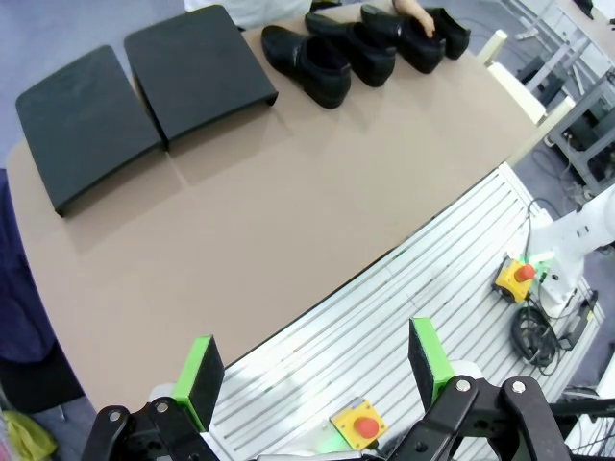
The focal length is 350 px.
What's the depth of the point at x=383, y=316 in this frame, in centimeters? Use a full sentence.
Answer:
The distance from the camera to the point at x=383, y=316 is 69.6 centimeters.
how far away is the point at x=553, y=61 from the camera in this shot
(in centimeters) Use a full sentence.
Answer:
From the viewpoint of this photo, the point at x=553, y=61 is 167.5 centimeters away.
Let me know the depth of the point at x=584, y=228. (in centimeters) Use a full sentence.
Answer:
Seen from the camera, the point at x=584, y=228 lies at a depth of 61.2 centimeters.
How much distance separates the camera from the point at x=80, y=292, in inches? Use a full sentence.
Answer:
The point at x=80, y=292 sits 18.7 inches from the camera.
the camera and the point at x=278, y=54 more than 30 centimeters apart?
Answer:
yes
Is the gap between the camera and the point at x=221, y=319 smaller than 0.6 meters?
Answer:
yes
